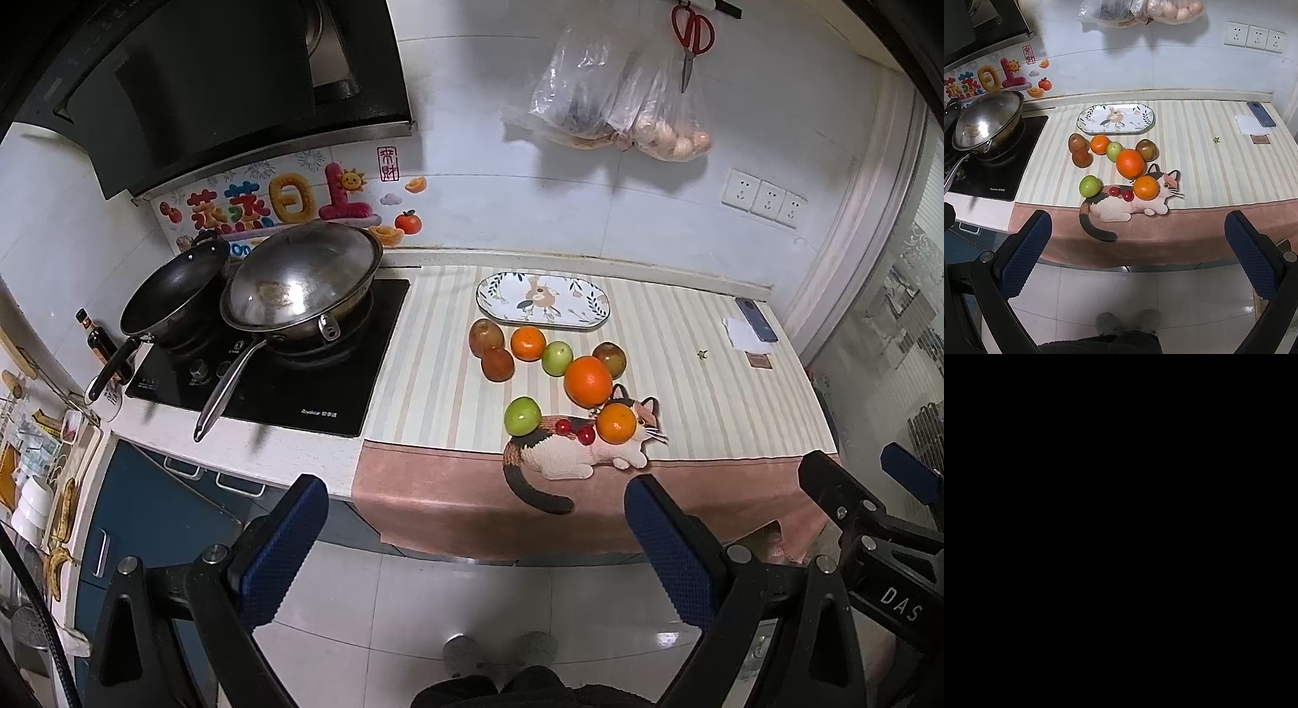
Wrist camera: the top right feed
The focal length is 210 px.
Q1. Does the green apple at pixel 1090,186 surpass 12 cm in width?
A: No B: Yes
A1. A

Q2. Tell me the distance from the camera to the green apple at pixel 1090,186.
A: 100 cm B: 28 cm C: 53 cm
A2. C

